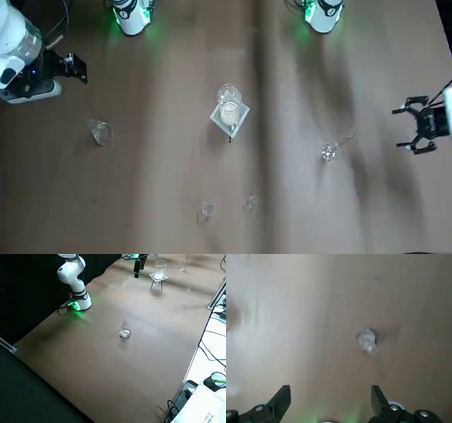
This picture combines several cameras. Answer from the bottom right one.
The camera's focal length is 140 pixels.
Should the hand be moved left or right to match up with the flask near 366,340? -> Right
By how much should the gripper move forward to bring its tips level with the flask near 366,340, in cm? -> 42.0 centimetres
